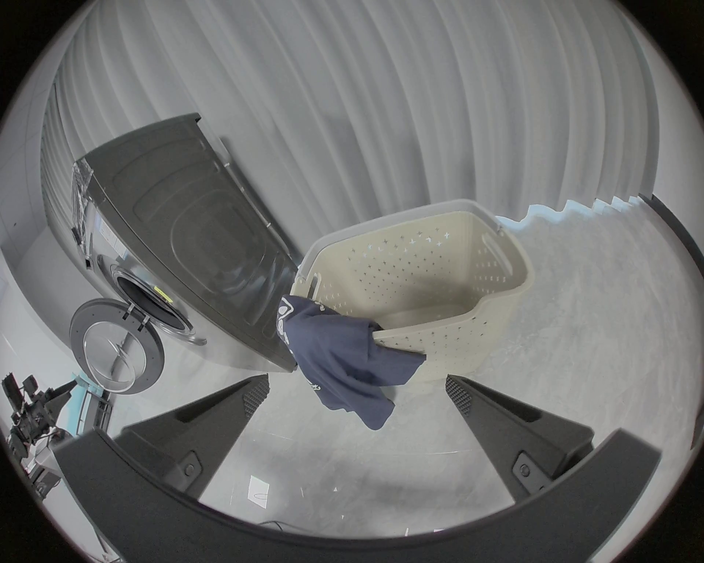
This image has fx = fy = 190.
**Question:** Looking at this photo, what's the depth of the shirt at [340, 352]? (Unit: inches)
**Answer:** Approx. 10.0 in

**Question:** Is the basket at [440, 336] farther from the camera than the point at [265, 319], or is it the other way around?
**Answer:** The point at [265, 319]

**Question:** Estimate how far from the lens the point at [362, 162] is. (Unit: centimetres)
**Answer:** Approx. 60.1 cm

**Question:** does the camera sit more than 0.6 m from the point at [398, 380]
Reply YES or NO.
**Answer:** NO

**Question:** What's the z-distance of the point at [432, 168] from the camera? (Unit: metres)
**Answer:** Approx. 0.561 m

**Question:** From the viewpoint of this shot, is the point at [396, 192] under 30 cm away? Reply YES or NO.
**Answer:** NO

